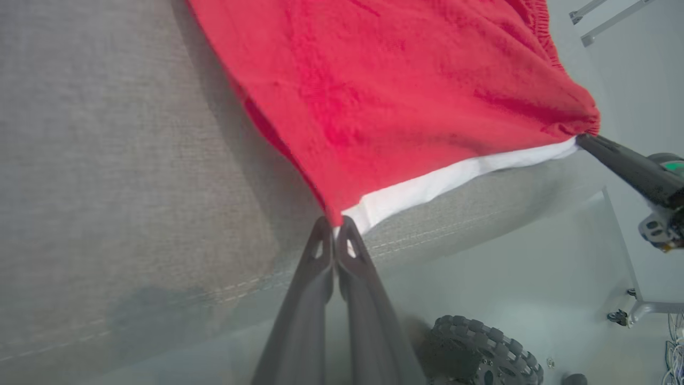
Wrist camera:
From the camera, how far is the black wheel seen at (481,353)? Approximately 413 millimeters.
How far from the camera would you say the garment seen at (406,96) is? Approximately 155 millimeters.
i need the depth for pixel (126,55) Approximately 106 millimeters.
How far away from the viewer does pixel (448,112) sit? Approximately 169 millimeters.
the depth at pixel (193,276)? Approximately 114 millimeters.
